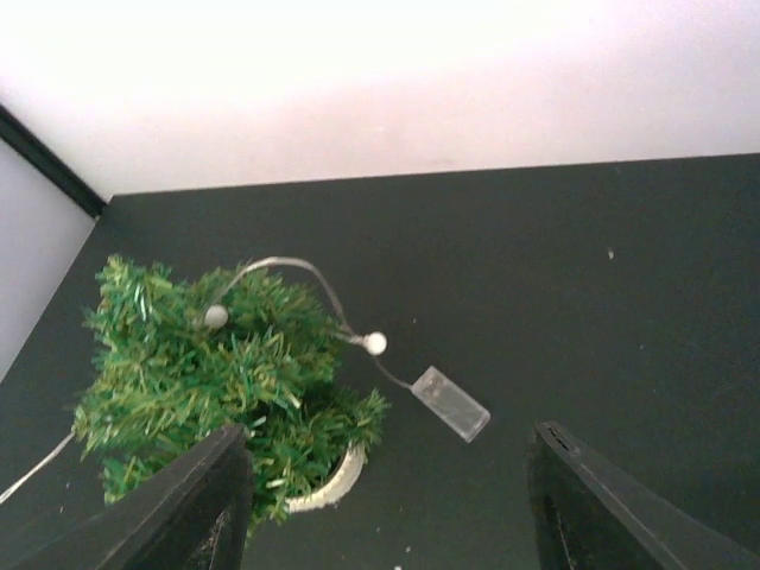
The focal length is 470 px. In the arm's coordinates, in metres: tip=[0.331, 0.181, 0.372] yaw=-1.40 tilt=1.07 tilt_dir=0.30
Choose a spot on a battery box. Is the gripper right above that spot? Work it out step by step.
Battery box: at (451, 405)
Spot straight below the gripper: (488, 564)
Error right in the image ≈ -0.017 m
Error up in the image ≈ 0.135 m
Image right, in the arm's axes = (cos(yaw), sin(yaw)) = (cos(-1.40), sin(-1.40)) = (0.170, -0.985)
Image up, in the arm's axes = (-sin(yaw), cos(yaw)) = (0.985, 0.170)
Move = error right * image right + error up * image up = -0.017 * (0.170, -0.985) + 0.135 * (0.985, 0.170) = (0.130, 0.040) m
Target = tip + move = (0.331, 0.181) + (0.130, 0.040) = (0.461, 0.221) m
Length of the move = sqrt(0.130^2 + 0.040^2) = 0.136 m
Lined up (within 0.02 m)? 0.136 >= 0.02, so no
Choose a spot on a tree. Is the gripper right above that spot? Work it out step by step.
Tree: at (215, 367)
Spot straight below the gripper: (488, 564)
Error right in the image ≈ -0.128 m
Error up in the image ≈ 0.084 m
Image right, in the arm's axes = (cos(yaw), sin(yaw)) = (cos(-1.40), sin(-1.40)) = (0.170, -0.985)
Image up, in the arm's axes = (-sin(yaw), cos(yaw)) = (0.985, 0.170)
Move = error right * image right + error up * image up = -0.128 * (0.170, -0.985) + 0.084 * (0.985, 0.170) = (0.061, 0.140) m
Target = tip + move = (0.331, 0.181) + (0.061, 0.140) = (0.392, 0.321) m
Length of the move = sqrt(0.061^2 + 0.140^2) = 0.153 m
Lined up (within 0.02 m)? 0.153 >= 0.02, so no
